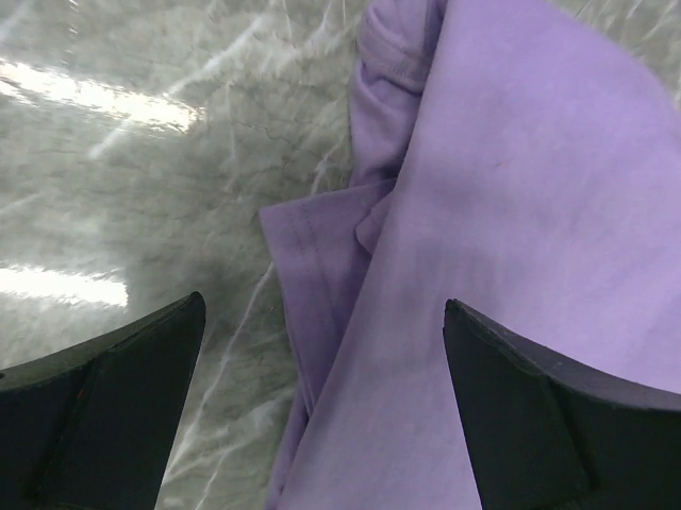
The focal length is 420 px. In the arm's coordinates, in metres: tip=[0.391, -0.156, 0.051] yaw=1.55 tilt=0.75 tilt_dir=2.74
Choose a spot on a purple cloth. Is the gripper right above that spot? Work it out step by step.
Purple cloth: pixel (528, 140)
Going straight down, the gripper lands at: (303, 287)
Offset right in the image ≈ 0.094 m
Offset up in the image ≈ 0.062 m
Image right, in the arm's axes = (cos(yaw), sin(yaw)) = (cos(1.55), sin(1.55)) = (0.021, 1.000)
Image up, in the arm's axes = (-sin(yaw), cos(yaw)) = (-1.000, 0.021)
Move = offset right × image right + offset up × image up = 0.094 × (0.021, 1.000) + 0.062 × (-1.000, 0.021) = (-0.060, 0.095) m
Target = tip + move = (0.391, -0.156) + (-0.060, 0.095) = (0.331, -0.061) m
Length of the move = √((-0.060)² + 0.095²) = 0.112 m
Lined up (within 0.02 m)? 0.112 ≥ 0.02, so no
